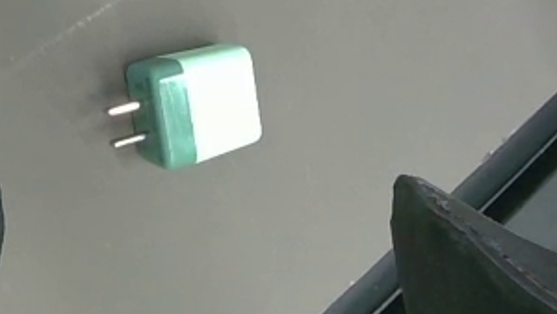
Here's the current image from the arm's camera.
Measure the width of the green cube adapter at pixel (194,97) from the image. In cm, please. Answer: Probably around 4.9 centimeters.
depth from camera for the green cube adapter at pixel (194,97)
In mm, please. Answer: 276 millimeters or so.
